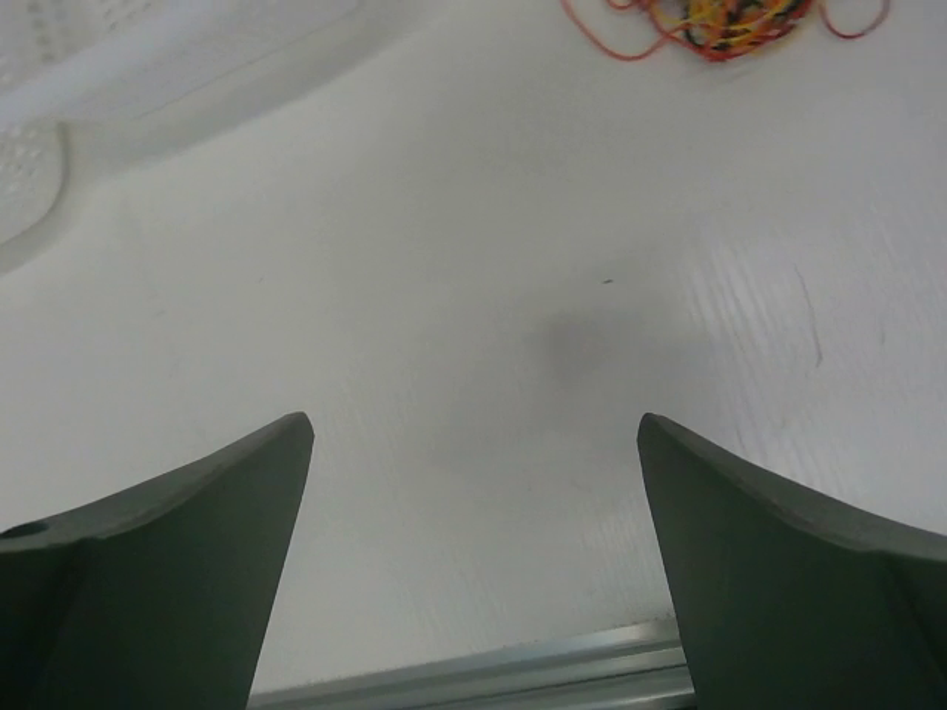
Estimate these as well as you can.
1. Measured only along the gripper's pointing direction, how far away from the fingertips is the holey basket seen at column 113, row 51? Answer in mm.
approx. 195 millimetres
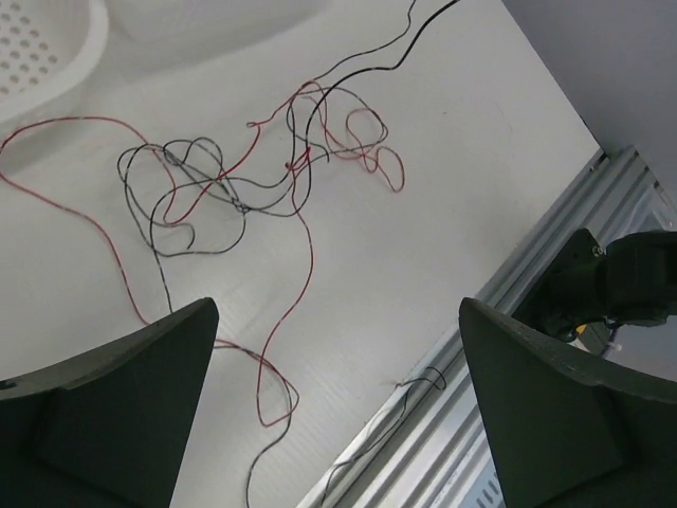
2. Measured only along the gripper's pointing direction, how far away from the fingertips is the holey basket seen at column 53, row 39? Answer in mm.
approx. 266 millimetres
